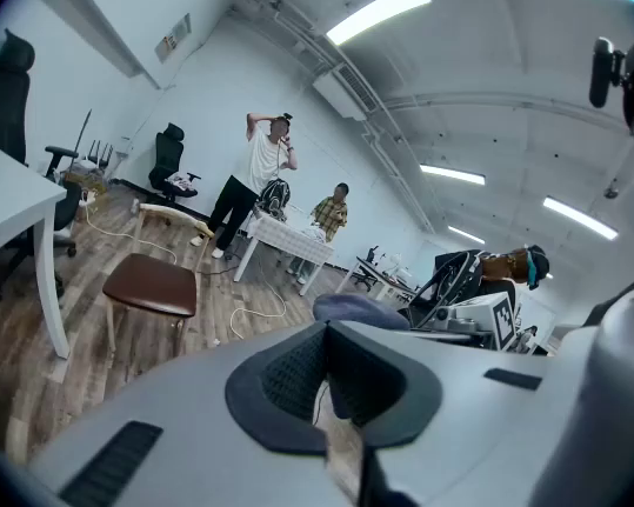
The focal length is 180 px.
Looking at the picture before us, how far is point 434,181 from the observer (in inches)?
160.82

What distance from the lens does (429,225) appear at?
4.967 m

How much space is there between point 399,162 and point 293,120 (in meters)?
2.429

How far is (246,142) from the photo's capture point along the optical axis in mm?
2376

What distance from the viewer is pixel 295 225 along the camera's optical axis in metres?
1.917

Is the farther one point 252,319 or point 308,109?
point 308,109

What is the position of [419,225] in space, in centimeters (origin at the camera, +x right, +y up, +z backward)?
(357.5, 95.2, -559.7)

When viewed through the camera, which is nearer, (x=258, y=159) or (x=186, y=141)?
(x=258, y=159)

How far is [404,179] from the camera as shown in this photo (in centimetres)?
365.4

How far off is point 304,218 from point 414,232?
515.6cm

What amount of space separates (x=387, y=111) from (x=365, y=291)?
363.2 centimetres

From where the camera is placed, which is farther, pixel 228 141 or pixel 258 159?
pixel 228 141

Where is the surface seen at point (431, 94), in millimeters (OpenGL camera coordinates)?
(1633, 2269, -1690)

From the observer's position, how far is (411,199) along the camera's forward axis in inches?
171.80

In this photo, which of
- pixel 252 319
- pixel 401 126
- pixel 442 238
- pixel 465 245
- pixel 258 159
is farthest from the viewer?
pixel 442 238

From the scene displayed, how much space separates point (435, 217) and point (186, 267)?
6439 millimetres

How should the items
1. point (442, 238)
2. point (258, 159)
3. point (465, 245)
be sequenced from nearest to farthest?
point (258, 159)
point (465, 245)
point (442, 238)

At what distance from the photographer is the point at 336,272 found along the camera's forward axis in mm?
4326

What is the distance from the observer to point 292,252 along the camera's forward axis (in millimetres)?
1899

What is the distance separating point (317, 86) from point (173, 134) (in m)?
2.285

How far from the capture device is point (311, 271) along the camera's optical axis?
110.74 inches

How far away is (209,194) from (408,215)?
524.6 cm

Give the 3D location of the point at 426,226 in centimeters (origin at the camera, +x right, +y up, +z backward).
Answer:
(361.6, 85.7, -523.1)
